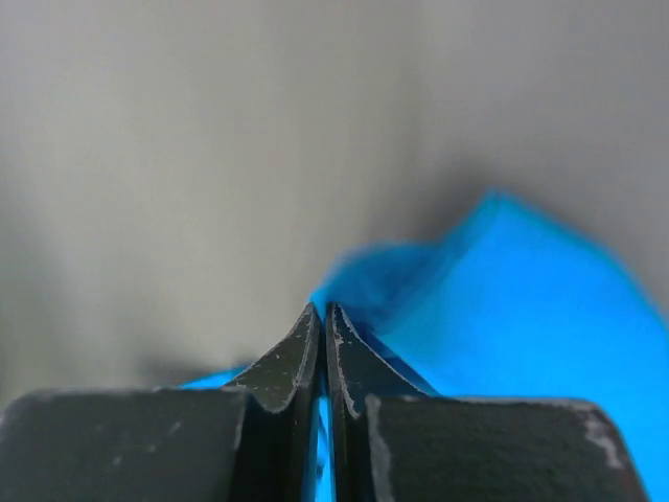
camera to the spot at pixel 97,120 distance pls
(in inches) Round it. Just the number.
10
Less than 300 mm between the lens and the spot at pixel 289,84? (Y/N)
Y
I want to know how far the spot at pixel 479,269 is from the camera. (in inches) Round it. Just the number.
7
